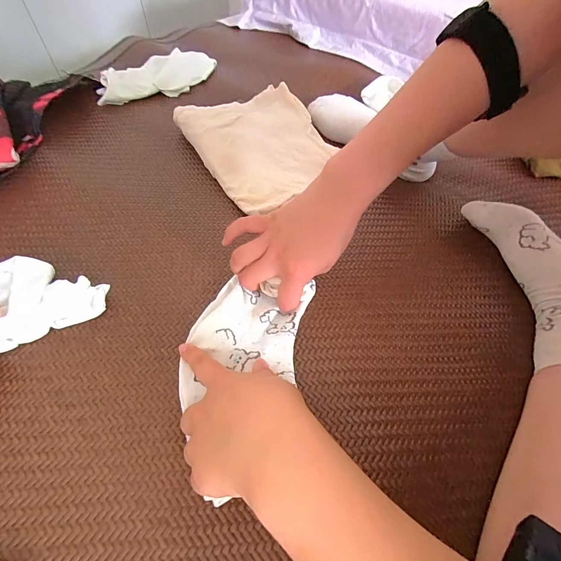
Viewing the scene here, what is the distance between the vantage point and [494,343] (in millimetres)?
329

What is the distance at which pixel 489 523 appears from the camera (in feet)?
0.754

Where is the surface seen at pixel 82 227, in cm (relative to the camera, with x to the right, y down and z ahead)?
(-23.5, -6.3, 38.1)

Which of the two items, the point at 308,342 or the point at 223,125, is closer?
the point at 308,342

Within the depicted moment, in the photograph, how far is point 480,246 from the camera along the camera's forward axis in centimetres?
40.0

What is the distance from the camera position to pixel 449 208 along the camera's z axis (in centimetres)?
43.9

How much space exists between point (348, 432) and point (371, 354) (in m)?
0.077

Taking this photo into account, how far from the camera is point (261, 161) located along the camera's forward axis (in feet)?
1.444

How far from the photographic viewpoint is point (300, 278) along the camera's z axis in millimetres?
291

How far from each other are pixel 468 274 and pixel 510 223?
0.069 meters

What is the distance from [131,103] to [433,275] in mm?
548

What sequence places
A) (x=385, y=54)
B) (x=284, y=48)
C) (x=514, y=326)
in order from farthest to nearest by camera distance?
1. (x=284, y=48)
2. (x=385, y=54)
3. (x=514, y=326)

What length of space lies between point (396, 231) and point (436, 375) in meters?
0.183

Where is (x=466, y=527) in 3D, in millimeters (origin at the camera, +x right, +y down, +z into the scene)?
(136, 180, 235)

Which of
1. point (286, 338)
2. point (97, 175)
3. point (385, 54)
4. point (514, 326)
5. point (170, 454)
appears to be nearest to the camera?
point (170, 454)

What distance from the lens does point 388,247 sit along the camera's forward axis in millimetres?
387

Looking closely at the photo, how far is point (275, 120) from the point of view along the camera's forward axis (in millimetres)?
482

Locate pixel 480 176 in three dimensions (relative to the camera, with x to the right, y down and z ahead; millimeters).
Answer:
(304, -159, 488)

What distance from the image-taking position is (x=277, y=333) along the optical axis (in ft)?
0.981

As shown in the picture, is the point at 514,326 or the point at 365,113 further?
the point at 365,113

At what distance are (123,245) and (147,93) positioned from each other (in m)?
0.338

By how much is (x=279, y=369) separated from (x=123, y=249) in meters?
0.226

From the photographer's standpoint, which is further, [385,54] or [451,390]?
[385,54]
